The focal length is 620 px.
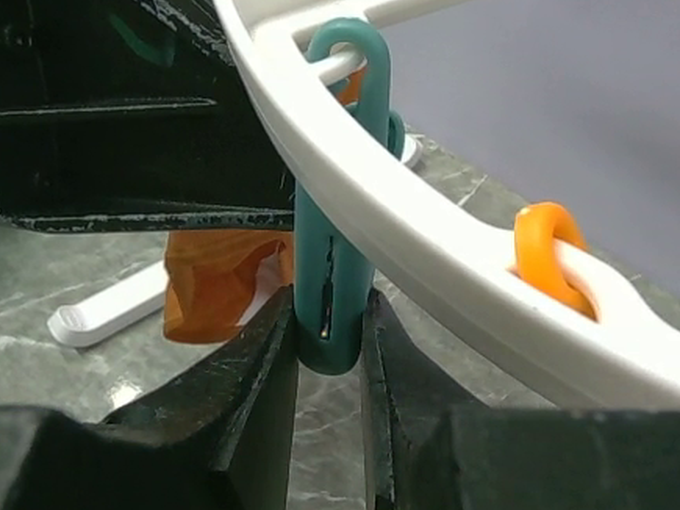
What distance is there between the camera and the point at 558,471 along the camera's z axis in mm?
32

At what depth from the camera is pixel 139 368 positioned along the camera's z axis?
1.566 feet

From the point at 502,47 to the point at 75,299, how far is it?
430mm

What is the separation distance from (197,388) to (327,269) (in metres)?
0.04

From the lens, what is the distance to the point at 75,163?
13.6 centimetres

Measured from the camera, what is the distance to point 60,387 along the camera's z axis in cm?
46.5

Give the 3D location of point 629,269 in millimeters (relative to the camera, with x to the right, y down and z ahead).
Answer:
(262, 13, 551)

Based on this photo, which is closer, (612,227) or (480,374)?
(480,374)

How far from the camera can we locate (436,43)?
1.955ft

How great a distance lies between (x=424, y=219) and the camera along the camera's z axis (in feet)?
0.26

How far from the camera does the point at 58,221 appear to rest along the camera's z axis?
130 mm

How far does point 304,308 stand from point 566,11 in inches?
17.79

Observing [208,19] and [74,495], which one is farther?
[208,19]

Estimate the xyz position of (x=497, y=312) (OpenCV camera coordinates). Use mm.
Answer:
(19, 7, 76)

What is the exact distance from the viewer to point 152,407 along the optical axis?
81 millimetres

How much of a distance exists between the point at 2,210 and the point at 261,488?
0.08 metres

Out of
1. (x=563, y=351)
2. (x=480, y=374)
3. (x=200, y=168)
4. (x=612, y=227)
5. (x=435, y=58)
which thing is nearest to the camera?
(x=563, y=351)

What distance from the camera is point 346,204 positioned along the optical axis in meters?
0.09

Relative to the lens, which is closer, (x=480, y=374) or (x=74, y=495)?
(x=74, y=495)

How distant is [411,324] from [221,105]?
40.9 cm

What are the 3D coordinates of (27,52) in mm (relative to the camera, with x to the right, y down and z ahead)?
(-66, -43, 129)

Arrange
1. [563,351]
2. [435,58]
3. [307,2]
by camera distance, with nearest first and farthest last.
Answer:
[563,351], [307,2], [435,58]

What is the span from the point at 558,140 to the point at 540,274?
0.52m
